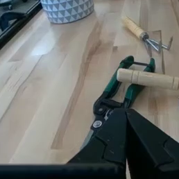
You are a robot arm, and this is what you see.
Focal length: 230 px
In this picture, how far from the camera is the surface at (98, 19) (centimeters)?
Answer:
Around 53.4 cm.
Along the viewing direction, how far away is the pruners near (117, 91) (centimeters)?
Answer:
30.6 cm.
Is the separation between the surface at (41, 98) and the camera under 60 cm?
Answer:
Yes.
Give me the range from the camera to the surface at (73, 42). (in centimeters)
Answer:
Somewhere near 47.1 cm.
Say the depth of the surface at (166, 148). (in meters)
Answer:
The depth is 0.067 m.
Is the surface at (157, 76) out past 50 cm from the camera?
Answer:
No.
